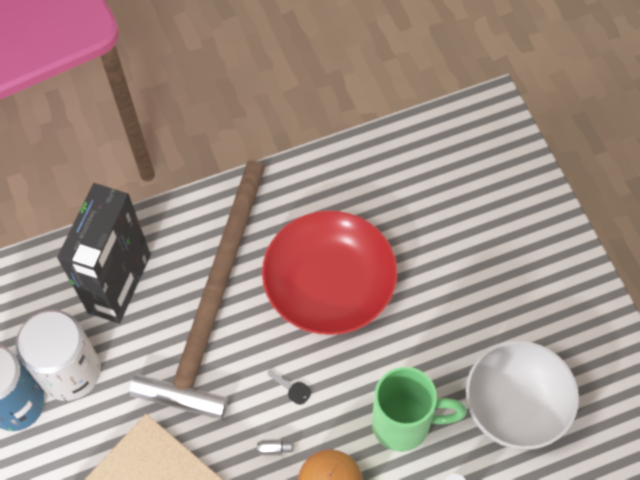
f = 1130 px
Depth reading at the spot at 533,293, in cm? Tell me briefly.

137 cm.

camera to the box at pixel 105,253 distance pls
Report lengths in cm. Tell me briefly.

Roughly 124 cm.

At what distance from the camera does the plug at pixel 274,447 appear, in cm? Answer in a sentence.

I'd estimate 128 cm.

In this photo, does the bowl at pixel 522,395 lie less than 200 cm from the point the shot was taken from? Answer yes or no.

Yes

